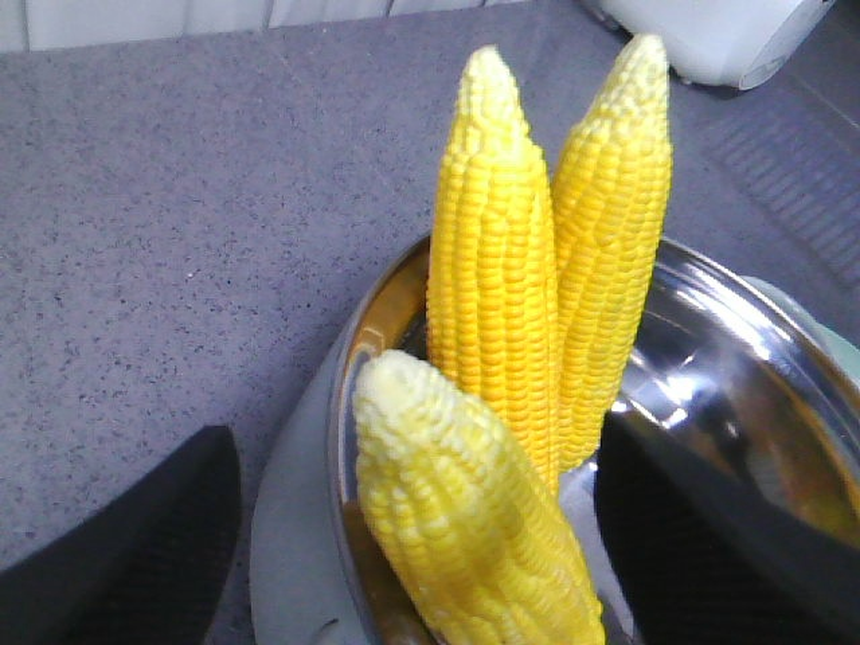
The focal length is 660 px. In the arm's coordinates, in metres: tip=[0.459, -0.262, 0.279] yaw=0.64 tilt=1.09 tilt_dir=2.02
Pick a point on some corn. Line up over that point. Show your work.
Corn: at (473, 534)
Spot straight below the gripper: (278, 609)
Offset right in the picture ≈ 0.025 m
Offset up in the picture ≈ 0.000 m
Picture right, in the arm's axes = (cos(yaw), sin(yaw)) = (cos(0.64), sin(0.64)) = (0.802, 0.597)
Picture up, in the arm's axes = (-sin(yaw), cos(yaw)) = (-0.597, 0.802)
Move = offset right * picture right + offset up * picture up = 0.025 * (0.802, 0.597) + 0.000 * (-0.597, 0.802) = (0.020, 0.015) m
Target = tip + move = (0.459, -0.262) + (0.020, 0.015) = (0.479, -0.247) m
Distance to move = sqrt(0.020^2 + 0.015^2) = 0.025 m
Lined up before the move (within 0.02 m)? 0.025 >= 0.02, so no
